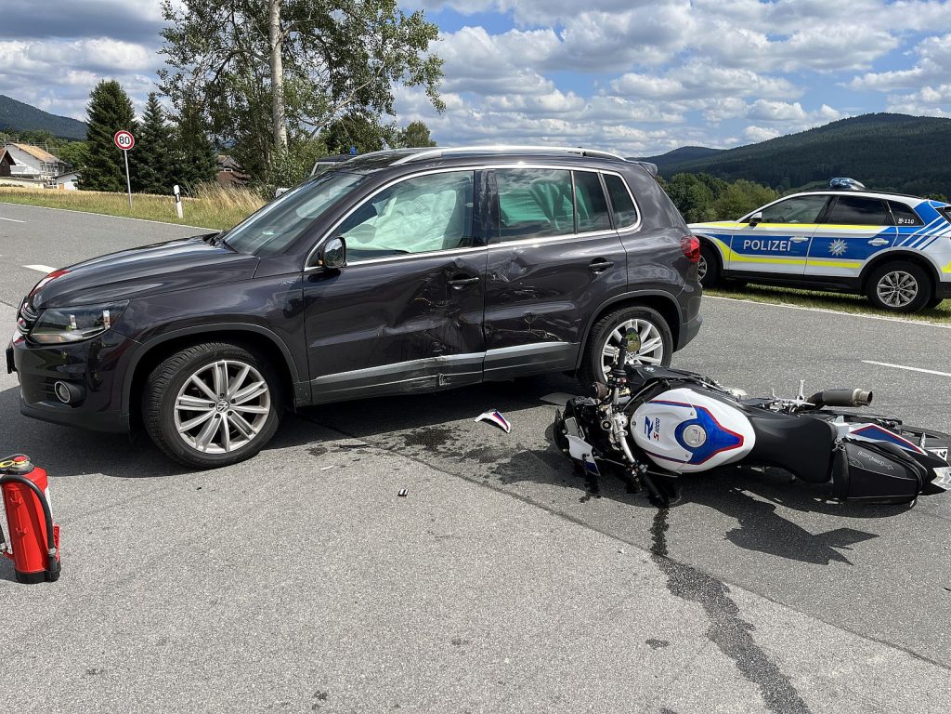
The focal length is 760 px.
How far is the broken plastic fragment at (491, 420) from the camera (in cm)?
531.6
